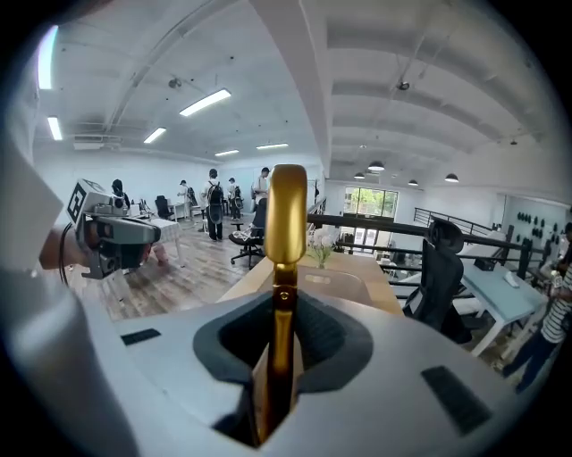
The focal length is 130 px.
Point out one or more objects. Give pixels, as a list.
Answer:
- hanger [288, 215]

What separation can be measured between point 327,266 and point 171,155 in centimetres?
638.0

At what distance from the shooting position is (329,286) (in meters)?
0.377

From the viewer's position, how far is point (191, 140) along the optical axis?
4.352 metres

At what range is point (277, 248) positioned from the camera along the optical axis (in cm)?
9.7

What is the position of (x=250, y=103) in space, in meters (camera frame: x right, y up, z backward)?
(-0.941, 3.317, -2.827)

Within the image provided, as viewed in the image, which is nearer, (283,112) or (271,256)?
(271,256)

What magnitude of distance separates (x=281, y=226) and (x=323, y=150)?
121.13 inches

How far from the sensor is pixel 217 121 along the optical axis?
137.75 inches

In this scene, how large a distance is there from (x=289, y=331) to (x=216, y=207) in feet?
10.661

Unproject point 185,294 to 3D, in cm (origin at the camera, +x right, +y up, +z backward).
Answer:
(-124.7, -84.4, -134.6)

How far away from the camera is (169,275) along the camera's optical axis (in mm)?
1610

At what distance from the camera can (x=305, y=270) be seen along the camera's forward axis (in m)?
0.398

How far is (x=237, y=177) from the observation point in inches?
208.74

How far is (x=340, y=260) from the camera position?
36.50 inches

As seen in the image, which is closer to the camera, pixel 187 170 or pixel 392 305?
pixel 392 305
